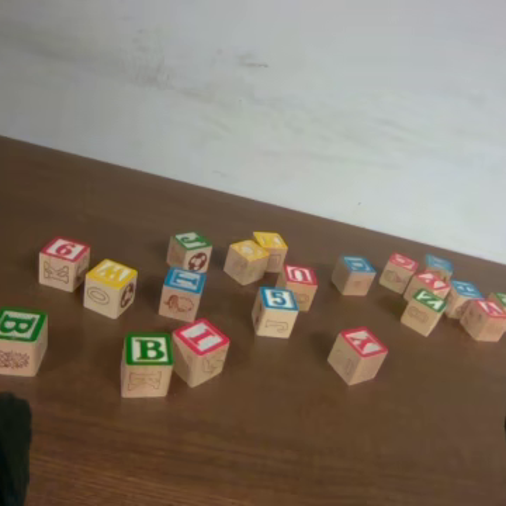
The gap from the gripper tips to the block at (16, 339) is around 9 inches.
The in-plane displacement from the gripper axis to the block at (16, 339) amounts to 6 inches left and 4 inches down.
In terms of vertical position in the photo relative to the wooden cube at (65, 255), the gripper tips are further down.
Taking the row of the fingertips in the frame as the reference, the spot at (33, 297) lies above it.
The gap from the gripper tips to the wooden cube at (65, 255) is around 12 inches.
